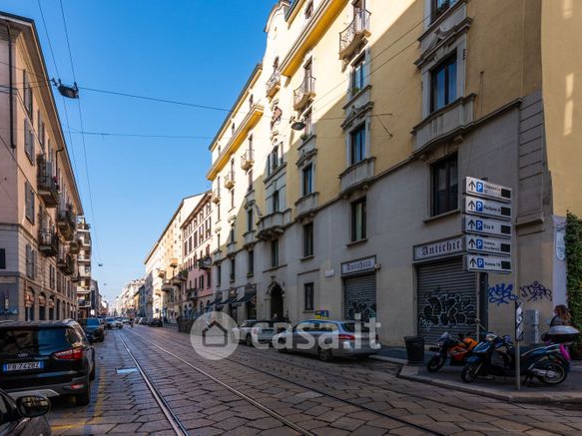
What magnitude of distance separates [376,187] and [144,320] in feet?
220

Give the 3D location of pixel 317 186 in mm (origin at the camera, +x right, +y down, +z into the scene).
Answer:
(1483, -1755, 24627)

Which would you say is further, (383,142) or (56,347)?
(383,142)

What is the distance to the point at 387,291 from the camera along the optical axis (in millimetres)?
17606

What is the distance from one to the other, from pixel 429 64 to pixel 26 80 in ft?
68.3

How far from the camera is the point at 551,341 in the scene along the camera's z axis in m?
9.26

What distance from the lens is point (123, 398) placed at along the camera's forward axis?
8.12 metres

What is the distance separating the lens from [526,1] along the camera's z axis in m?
12.4

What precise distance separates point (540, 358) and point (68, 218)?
38.7 meters

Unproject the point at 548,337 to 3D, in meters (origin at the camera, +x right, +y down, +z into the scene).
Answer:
(5.31, 2.47, 9.29)

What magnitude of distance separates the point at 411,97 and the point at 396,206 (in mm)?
4123

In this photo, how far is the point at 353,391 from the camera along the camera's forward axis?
8428mm

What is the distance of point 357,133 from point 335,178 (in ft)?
8.84

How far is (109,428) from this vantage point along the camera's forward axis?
6.06 meters

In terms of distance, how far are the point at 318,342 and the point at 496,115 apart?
8866mm

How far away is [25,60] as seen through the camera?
78.6ft

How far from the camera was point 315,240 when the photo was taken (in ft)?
80.3

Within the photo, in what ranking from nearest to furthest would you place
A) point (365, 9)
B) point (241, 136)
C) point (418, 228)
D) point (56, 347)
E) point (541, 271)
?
point (56, 347) < point (541, 271) < point (418, 228) < point (365, 9) < point (241, 136)

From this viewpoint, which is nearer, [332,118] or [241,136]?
[332,118]

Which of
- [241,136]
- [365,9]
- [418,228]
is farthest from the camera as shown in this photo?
[241,136]

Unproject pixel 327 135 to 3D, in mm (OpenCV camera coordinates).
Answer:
(1949, -4367, 23632)

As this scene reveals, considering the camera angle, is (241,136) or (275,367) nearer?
(275,367)

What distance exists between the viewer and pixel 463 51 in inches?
565
